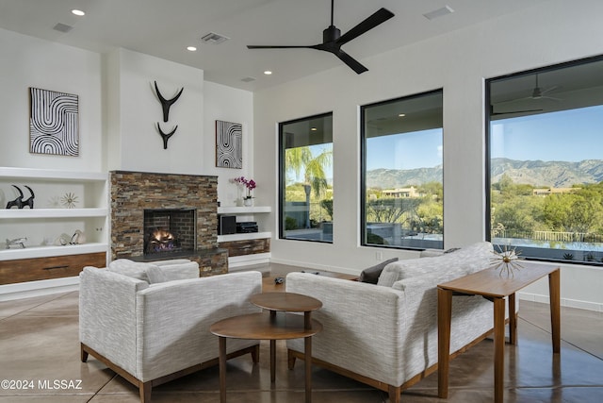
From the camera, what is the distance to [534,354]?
304 centimetres

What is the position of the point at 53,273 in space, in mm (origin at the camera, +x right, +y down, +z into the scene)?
(-3203, 924, 5148)

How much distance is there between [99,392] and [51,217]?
3.67 metres

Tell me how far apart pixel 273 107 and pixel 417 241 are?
3.80 metres

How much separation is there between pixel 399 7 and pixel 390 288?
357 cm

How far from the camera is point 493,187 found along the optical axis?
16.5 ft

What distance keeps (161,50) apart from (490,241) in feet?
17.3

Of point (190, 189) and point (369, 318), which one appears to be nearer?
point (369, 318)

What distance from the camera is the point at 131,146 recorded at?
5.86 m

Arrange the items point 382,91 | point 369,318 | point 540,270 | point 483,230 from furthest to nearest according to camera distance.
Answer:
1. point 382,91
2. point 483,230
3. point 540,270
4. point 369,318

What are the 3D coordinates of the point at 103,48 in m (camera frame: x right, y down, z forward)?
(-2.87, -2.21, 5.78)

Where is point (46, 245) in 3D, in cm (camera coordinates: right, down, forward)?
(-350, 61, 548)

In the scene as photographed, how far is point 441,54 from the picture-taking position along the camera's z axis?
5375mm

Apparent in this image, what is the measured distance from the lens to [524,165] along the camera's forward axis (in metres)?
4.87

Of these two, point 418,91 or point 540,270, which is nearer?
point 540,270

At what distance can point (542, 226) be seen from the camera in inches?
185

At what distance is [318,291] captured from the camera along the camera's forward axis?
2.63 meters

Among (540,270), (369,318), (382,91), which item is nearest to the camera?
(369,318)

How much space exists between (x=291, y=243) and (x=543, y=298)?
4.09 meters

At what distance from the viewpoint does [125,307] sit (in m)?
2.38

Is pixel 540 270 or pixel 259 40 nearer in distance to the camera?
pixel 540 270

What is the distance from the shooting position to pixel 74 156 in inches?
227

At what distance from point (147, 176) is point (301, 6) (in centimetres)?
324
